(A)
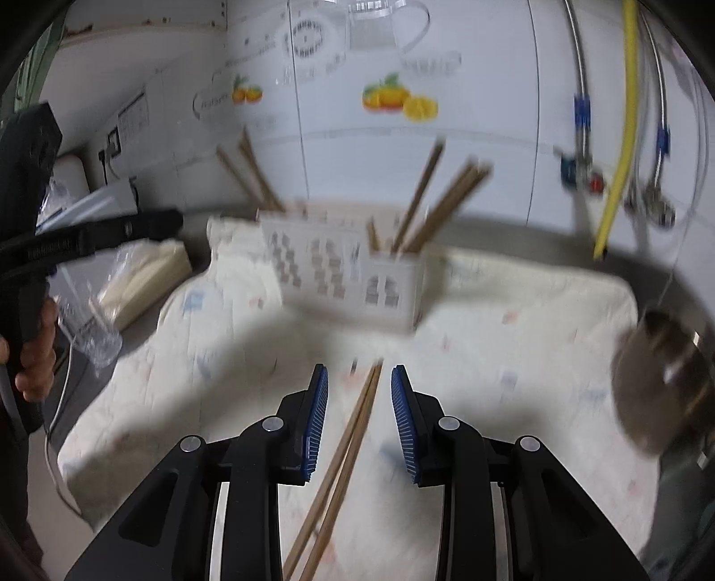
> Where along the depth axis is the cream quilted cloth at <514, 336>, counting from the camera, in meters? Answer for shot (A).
0.307 m
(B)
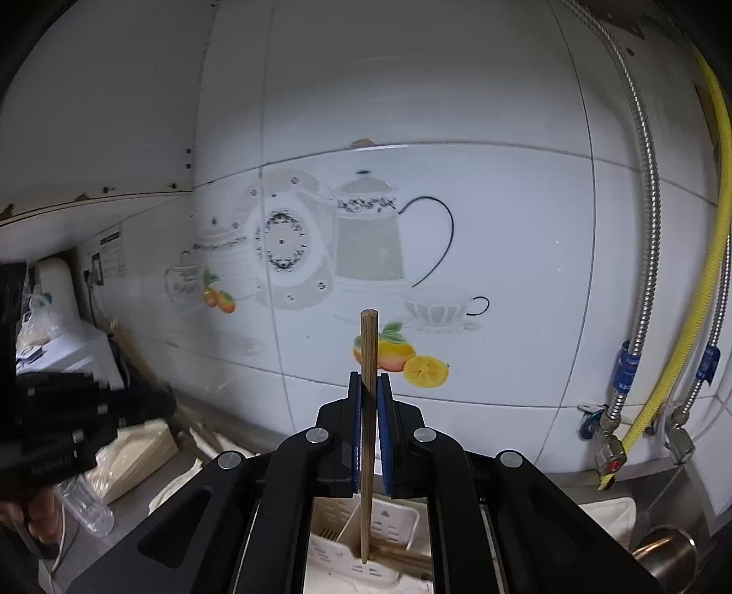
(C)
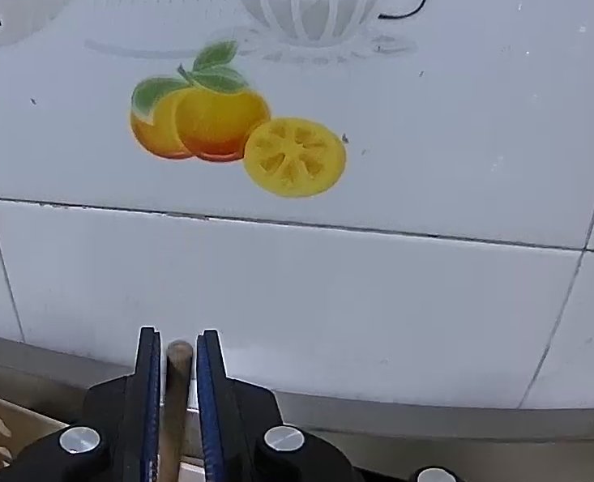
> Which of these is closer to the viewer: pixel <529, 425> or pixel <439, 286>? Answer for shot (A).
pixel <529, 425>
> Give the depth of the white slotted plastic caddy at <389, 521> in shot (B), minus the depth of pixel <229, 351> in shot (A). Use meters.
-0.082 m
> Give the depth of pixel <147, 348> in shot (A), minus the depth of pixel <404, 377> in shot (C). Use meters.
0.051 m
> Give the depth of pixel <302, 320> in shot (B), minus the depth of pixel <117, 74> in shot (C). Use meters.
0.096 m
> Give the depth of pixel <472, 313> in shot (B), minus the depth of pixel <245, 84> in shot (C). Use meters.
0.035 m
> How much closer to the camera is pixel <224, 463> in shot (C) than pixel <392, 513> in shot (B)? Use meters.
0.157 m
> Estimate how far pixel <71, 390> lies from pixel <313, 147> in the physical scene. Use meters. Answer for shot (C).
0.205 m
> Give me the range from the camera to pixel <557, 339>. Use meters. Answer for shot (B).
0.220 m
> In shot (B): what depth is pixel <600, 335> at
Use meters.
0.202 m
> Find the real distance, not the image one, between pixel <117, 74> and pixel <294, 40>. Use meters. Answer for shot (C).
0.082 m
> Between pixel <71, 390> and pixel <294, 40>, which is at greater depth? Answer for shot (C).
pixel <71, 390>
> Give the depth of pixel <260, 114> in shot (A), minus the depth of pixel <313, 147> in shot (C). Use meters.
0.122 m
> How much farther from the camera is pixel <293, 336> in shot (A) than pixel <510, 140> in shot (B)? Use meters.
0.158 m
